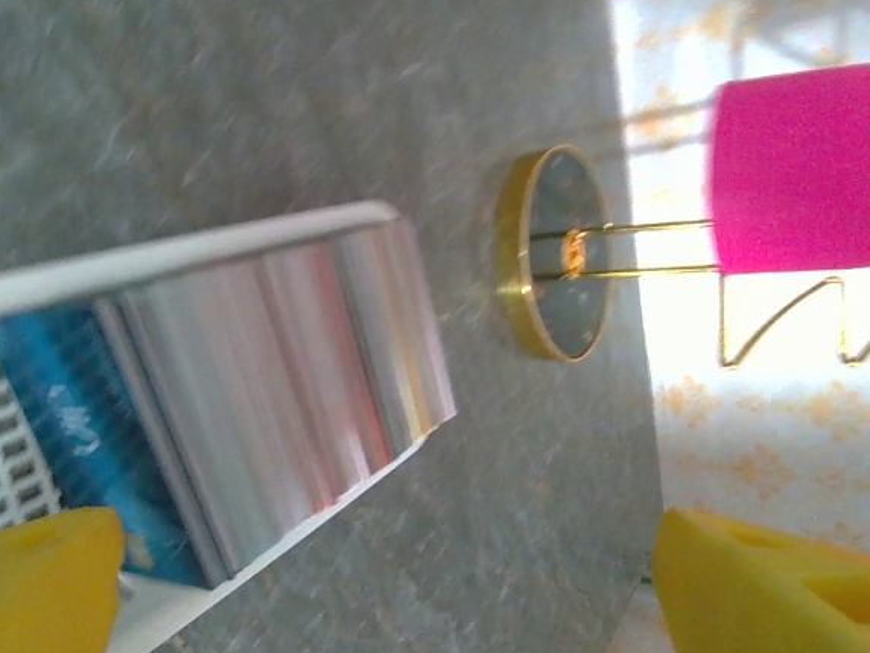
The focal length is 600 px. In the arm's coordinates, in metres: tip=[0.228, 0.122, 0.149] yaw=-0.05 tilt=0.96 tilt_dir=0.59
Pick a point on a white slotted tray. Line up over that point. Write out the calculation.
White slotted tray: pixel (171, 265)
Going straight down, the gripper lands at: (113, 458)
Error right in the picture ~ 0.014 m
Error up in the picture ~ 0.054 m
Picture right, in the arm's axes = (cos(yaw), sin(yaw)) = (cos(-0.05), sin(-0.05)) = (0.999, -0.050)
Picture up, in the arm's axes = (-sin(yaw), cos(yaw)) = (0.050, 0.999)
Move = error right * picture right + error up * picture up = 0.014 * (0.999, -0.050) + 0.054 * (0.050, 0.999) = (0.017, 0.053) m
New position = tip + move = (0.228, 0.122) + (0.017, 0.053) = (0.245, 0.175) m
Length of the move = sqrt(0.017**2 + 0.053**2) = 0.056 m
Lined up before moving (within 0.02 m)? 0.056 >= 0.02, so no
